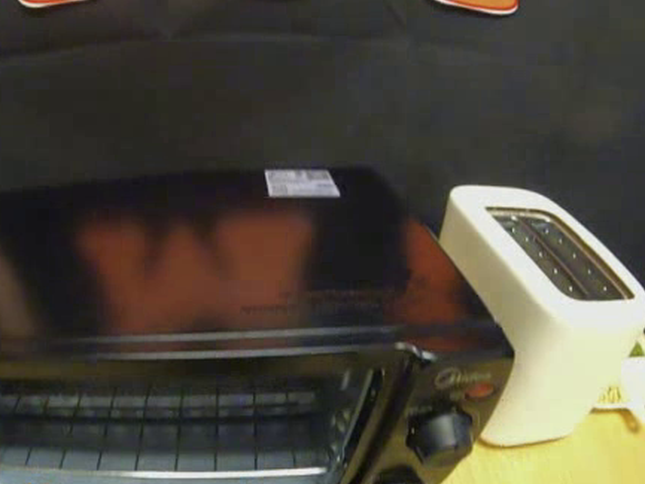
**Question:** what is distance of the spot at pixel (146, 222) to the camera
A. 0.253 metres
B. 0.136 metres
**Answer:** A.

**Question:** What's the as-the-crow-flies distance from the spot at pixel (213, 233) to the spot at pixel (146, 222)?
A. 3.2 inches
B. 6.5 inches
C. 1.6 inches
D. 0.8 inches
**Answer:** C.

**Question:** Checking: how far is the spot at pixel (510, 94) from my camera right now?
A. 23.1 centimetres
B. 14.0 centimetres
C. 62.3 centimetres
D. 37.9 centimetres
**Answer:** C.

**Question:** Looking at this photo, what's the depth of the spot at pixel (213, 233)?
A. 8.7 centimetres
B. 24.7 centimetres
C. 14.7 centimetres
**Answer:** B.

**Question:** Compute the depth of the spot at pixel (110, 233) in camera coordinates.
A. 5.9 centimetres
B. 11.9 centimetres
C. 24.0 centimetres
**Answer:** C.

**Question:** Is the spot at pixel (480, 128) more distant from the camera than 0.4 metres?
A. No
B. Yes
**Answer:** B.

